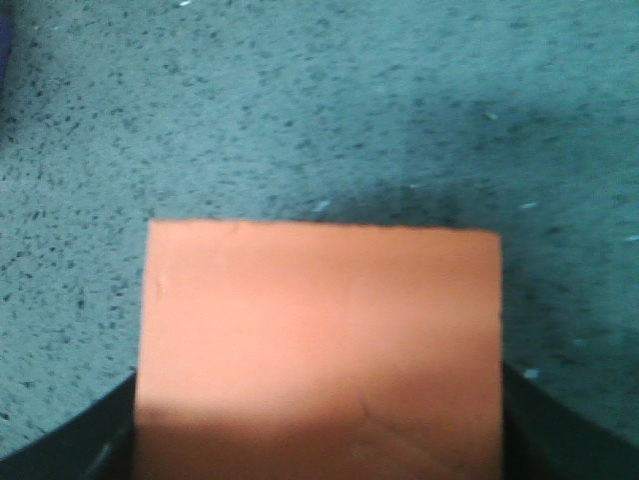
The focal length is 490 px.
Out of point [98, 201] and point [476, 406], which one is the farther away?
point [98, 201]
Could you estimate how far point [326, 397] is from the camera (meters)?
roughly 0.073 meters
I want to know how far point [476, 406] is from point [326, 397]. Give it in meters.
roughly 0.022 meters
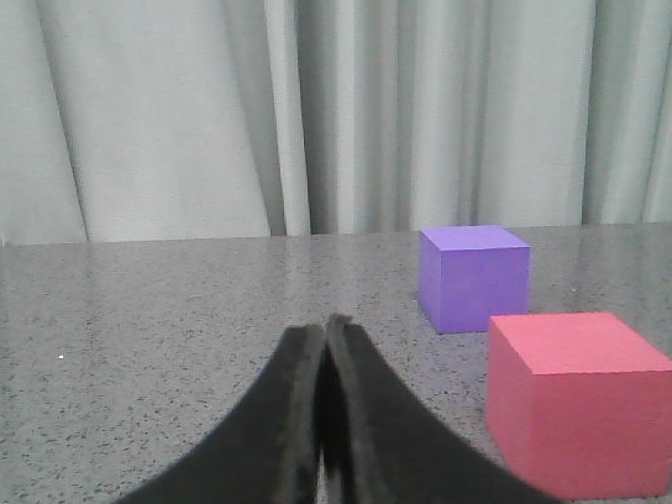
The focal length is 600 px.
Out of point [478, 173] and point [176, 471], which one is the farther away?
point [478, 173]
Could you estimate how far point [355, 113] is from the camera (meters)?
roughly 0.643 meters
I want to know how far point [176, 471] is from point [478, 173]. Give it in meters.
roughly 0.681 meters
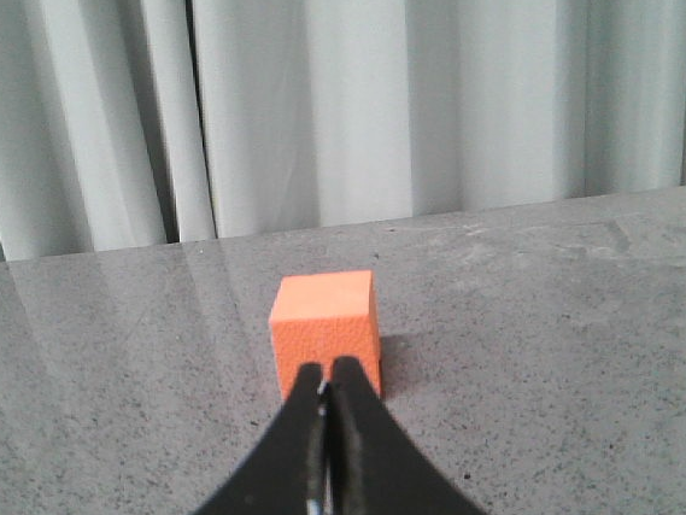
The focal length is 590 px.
Out of point [34, 326] and point [457, 101], which one is the farther away?
point [457, 101]
Could you estimate how far point [623, 140] is from the camera (meters)?
roughly 0.676 meters
I want to know how far point [649, 95] is from point [500, 429]. Give it in meters.
roughly 0.486 meters
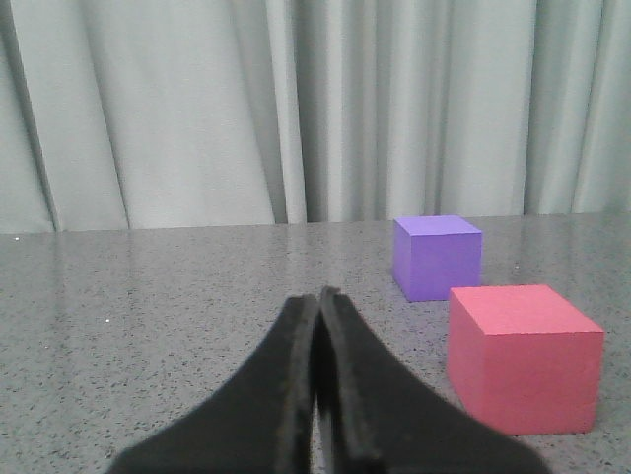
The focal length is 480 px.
Out of point [17, 382] and point [352, 296], which one is the farther away?
point [352, 296]
Could you estimate how far point [542, 55] is from the camera (meters)?
roughly 0.647 meters
I want to know how far point [542, 55] is from point [352, 296]. Give it in meters.
roughly 0.447 meters
